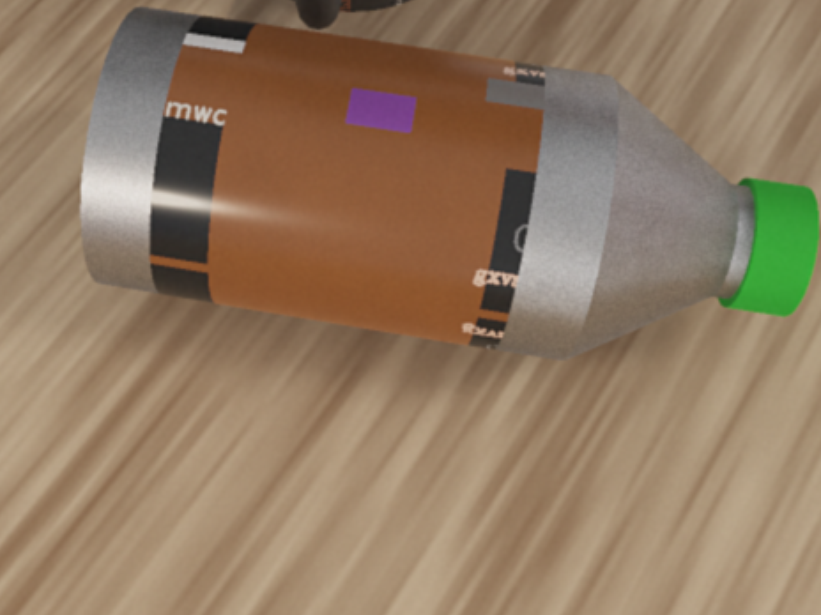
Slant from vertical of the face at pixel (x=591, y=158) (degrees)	80
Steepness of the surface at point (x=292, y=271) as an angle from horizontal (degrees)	71
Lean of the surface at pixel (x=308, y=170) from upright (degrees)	59
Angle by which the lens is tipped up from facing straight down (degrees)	26
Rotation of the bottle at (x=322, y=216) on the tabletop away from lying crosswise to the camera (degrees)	8
